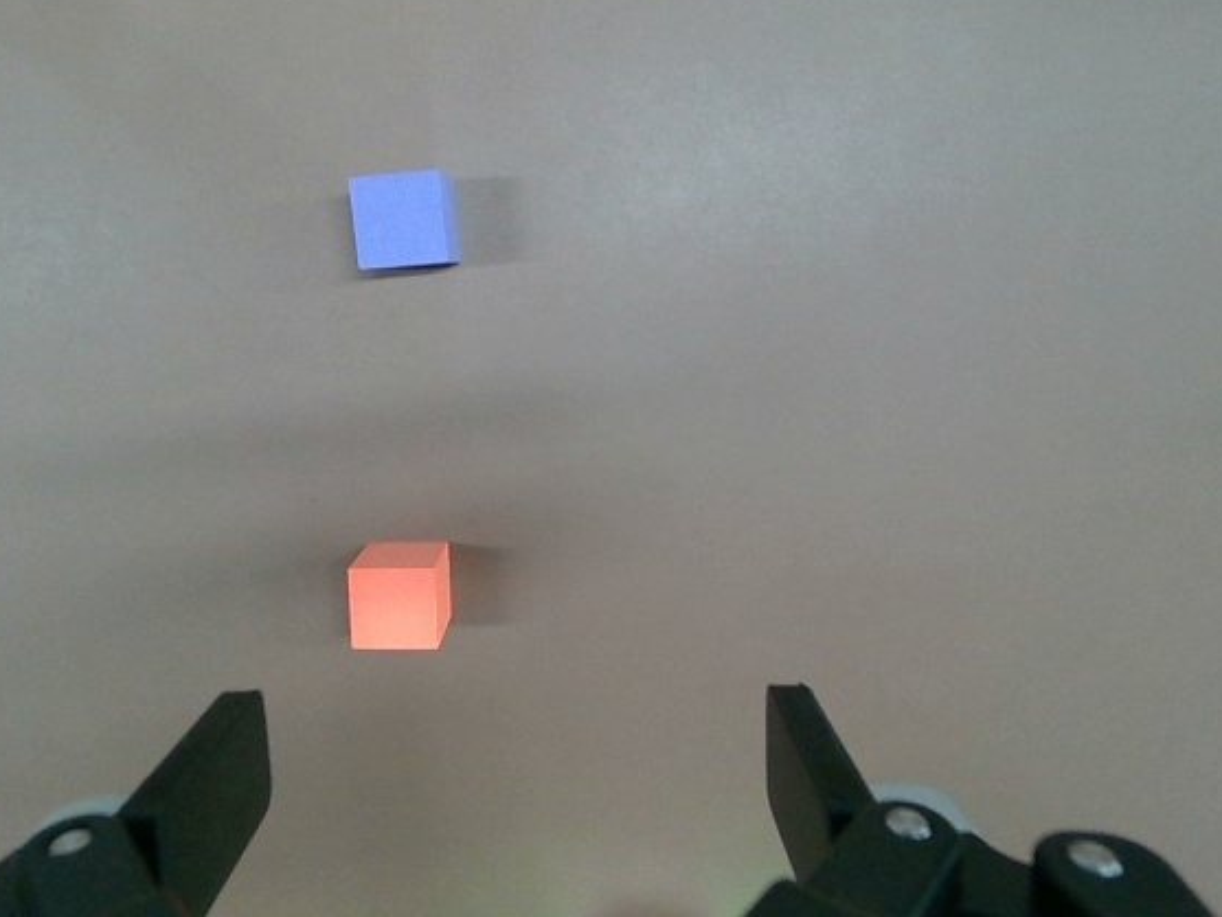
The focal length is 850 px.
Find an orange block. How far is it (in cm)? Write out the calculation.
Location: (400, 578)
Edges: (399, 542), (399, 648)
Size in pixels = 648 − 542 = 106 px
Real size ≈ 7.7 cm
Depth = focal length × real size ÷ size in pixels = 850 × 7.7 ÷ 106 = 61.7 cm
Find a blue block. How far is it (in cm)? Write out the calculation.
Location: (404, 209)
Edges: (355, 225), (455, 215)
Size in pixels = √((455 − 355)² + (225 − 215)²) = 100 px
Real size ≈ 6.5 cm
Depth = focal length × real size ÷ size in pixels = 850 × 6.5 ÷ 100 = 55.2 cm
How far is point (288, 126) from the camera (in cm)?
60.3
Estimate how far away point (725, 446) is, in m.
0.63
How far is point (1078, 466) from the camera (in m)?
0.63
